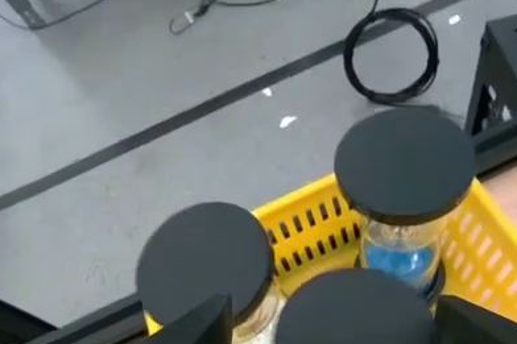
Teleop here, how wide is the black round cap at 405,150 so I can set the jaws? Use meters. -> 0.044 m
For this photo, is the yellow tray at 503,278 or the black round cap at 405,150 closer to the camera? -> The black round cap
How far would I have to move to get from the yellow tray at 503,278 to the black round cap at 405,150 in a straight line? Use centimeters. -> 7.7 cm
